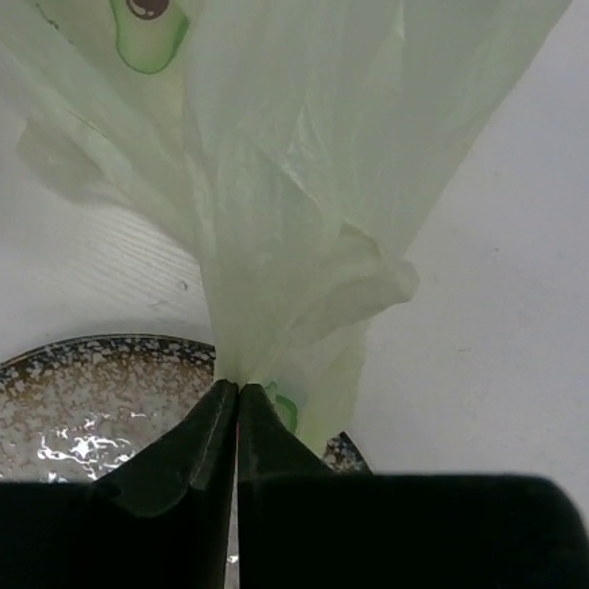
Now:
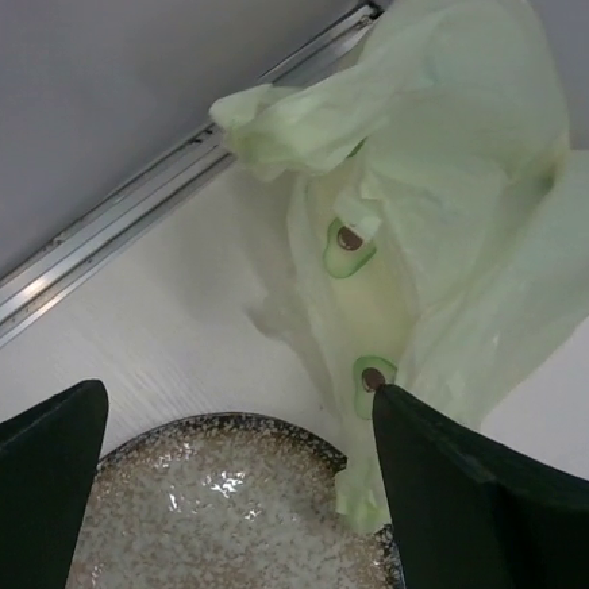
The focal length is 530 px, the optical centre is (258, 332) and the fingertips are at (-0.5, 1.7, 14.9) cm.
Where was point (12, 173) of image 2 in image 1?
out of view
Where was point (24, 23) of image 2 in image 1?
out of view
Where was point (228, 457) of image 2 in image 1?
[61, 409]
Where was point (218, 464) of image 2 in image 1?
[50, 423]
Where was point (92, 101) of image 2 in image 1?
out of view
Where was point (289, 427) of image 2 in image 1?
[125, 341]
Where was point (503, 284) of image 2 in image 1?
out of view
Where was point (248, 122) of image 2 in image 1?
out of view
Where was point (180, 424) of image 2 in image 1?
out of view
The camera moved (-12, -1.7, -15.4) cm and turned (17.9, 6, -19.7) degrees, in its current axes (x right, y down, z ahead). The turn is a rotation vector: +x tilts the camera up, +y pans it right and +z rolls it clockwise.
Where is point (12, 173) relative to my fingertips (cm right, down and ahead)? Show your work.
Match in image 1: out of view, so can't triangulate
Depth ≈ 32.3 cm
Right of the camera ≈ -15.2 cm
Down from the camera ≈ -9.8 cm
Offset = (right, down, depth) - fingertips = (-15.2, -9.8, 32.3) - (-0.5, 1.7, 14.9) = (-14.7, -11.5, 17.4) cm
Would the fingertips close on that exact spot? no
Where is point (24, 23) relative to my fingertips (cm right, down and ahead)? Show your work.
Match in image 1: out of view, so can't triangulate
Depth ≈ 23.2 cm
Right of the camera ≈ -10.4 cm
Down from the camera ≈ -13.7 cm
Offset = (right, down, depth) - fingertips = (-10.4, -13.7, 23.2) - (-0.5, 1.7, 14.9) = (-9.9, -15.4, 8.3) cm
Would the fingertips close on that exact spot? no
